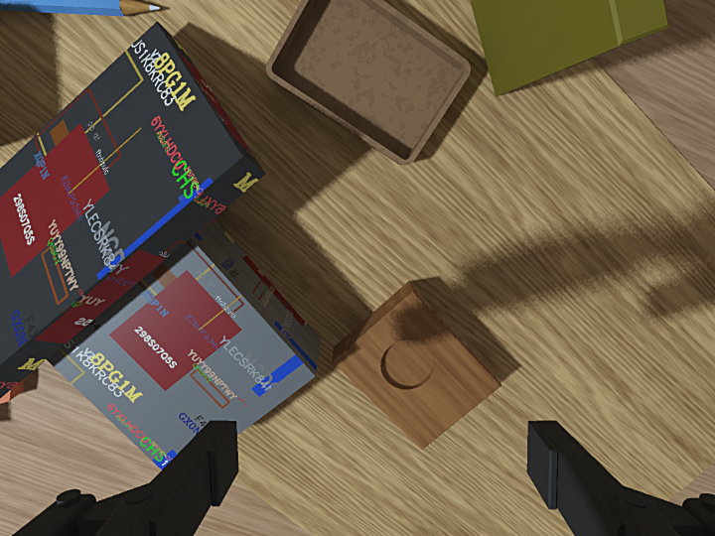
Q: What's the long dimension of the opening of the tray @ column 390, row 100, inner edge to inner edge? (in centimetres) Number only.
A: 6.9
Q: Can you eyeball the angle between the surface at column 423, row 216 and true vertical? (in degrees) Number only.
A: 90
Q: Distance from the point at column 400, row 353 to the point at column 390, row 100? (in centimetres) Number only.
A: 11.6
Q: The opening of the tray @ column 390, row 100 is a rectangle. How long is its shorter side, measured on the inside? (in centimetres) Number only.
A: 4.6
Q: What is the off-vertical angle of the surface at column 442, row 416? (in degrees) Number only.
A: 90
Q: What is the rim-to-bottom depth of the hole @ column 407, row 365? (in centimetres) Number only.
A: 0.3
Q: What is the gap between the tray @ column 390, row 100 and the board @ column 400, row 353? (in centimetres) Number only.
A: 5.6
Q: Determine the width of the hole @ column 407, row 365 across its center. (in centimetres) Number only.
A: 2.5
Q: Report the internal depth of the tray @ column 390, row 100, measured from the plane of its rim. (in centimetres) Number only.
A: 1.0
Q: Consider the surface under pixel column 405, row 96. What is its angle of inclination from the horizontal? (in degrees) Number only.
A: 0
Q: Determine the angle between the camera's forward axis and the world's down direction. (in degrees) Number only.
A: 13
